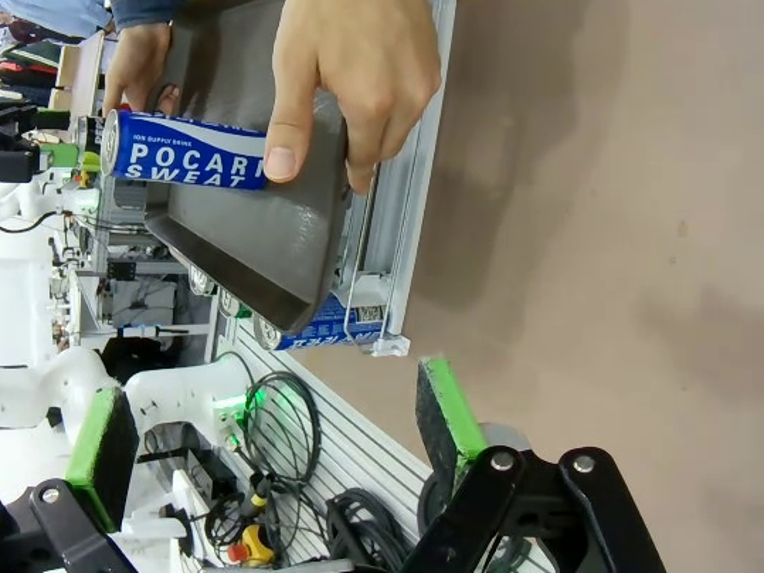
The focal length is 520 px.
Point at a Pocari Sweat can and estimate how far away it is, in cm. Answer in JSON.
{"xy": [148, 146], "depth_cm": 35.5}
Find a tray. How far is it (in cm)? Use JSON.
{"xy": [268, 243], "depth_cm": 45.3}
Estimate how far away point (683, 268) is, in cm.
29.1
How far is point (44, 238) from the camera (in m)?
3.06
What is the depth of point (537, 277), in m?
0.39
